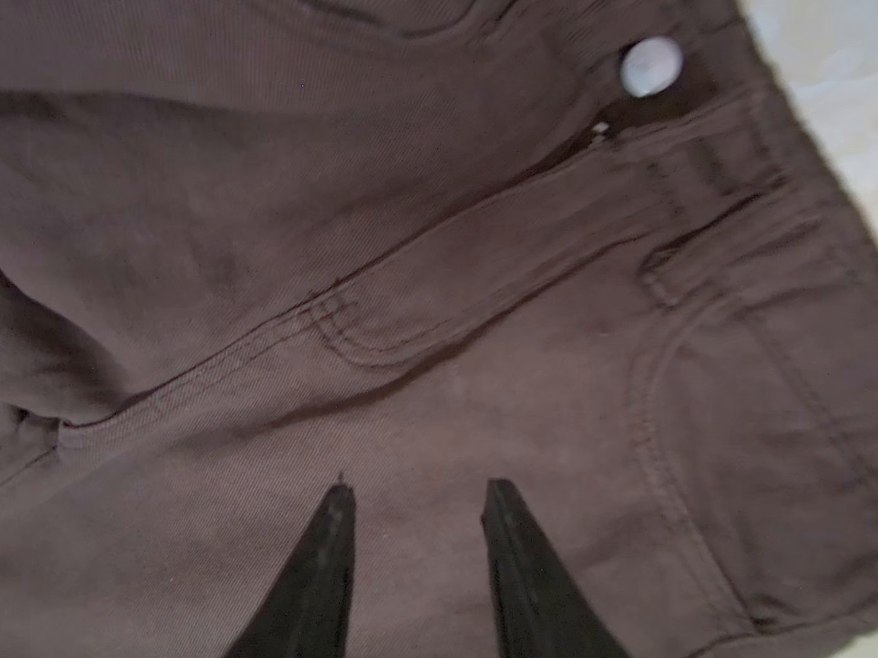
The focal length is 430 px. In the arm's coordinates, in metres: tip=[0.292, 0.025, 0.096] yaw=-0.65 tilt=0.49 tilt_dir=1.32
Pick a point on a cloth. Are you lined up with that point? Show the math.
Cloth: at (268, 245)
Spot straight below the gripper: (456, 409)
Offset right in the image ≈ -0.079 m
Offset up in the image ≈ 0.062 m
Image right, in the arm's axes = (cos(yaw), sin(yaw)) = (cos(-0.65), sin(-0.65)) = (0.796, -0.605)
Image up, in the arm's axes = (-sin(yaw), cos(yaw)) = (0.605, 0.796)
Move = offset right × image right + offset up × image up = -0.079 × (0.796, -0.605) + 0.062 × (0.605, 0.796) = (-0.025, 0.097) m
Goal = tip + move = (0.292, 0.025) + (-0.025, 0.097) = (0.267, 0.122) m
Length of the move = √((-0.025)² + 0.097²) = 0.100 m
Lined up (within 0.02 m)? 0.100 ≥ 0.02, so no
